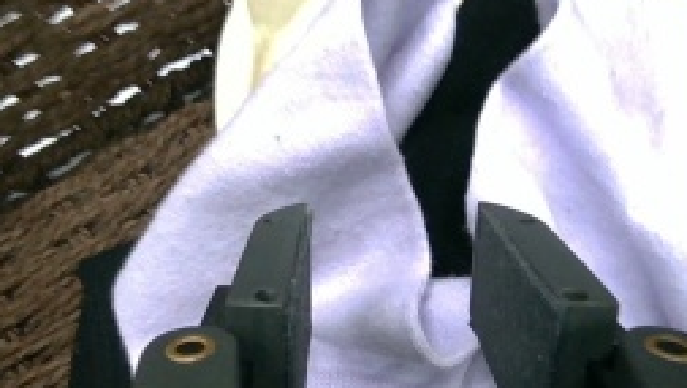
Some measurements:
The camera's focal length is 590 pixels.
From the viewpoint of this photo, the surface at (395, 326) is 0.105 m away.
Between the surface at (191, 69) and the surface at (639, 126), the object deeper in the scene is the surface at (191, 69).
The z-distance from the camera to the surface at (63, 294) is 0.174 m.
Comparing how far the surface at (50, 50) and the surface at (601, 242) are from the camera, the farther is the surface at (50, 50).
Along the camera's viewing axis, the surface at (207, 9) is 0.176 m out.
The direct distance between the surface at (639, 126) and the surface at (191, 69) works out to 0.134 m.
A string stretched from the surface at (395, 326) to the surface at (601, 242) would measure 0.062 m.
